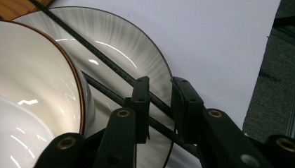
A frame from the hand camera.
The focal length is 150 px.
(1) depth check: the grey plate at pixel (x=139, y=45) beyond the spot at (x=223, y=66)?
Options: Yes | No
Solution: No
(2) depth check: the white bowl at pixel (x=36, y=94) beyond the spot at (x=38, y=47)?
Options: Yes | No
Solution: Yes
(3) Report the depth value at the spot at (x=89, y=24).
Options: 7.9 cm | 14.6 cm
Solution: 14.6 cm
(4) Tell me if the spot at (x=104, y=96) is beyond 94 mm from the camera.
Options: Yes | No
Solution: Yes
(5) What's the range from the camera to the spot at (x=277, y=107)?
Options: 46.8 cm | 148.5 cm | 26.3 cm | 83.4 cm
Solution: 83.4 cm
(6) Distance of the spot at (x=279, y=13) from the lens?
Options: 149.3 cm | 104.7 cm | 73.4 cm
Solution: 104.7 cm
